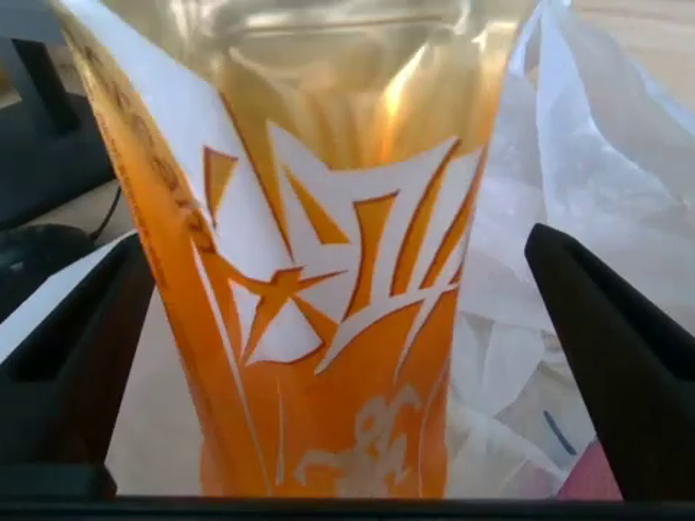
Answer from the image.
Q1. Of the spot at pixel (138, 282) and the spot at pixel (535, 437), is the latter farther from the camera? Answer yes or no.
A1. yes

Q2. Of the spot at pixel (687, 339) and the spot at pixel (610, 60), is the latter farther from the camera? Answer yes or no.
A2. yes

Q3. Of the spot at pixel (558, 52) and the spot at pixel (257, 336), is the latter farther from the camera? Answer yes or no.
A3. no

Q4. Judging from the image, how far is the spot at pixel (610, 60) from the spot at pixel (138, 282)? [centimetres]
A4. 19.1 centimetres

Q5. Compute the depth of the spot at pixel (94, 284) in camera coordinates. [centimetres]
A5. 9.1 centimetres

Q6. How far are the spot at pixel (535, 437) and the spot at pixel (94, 284) from each other? [centimetres]
A6. 13.8 centimetres

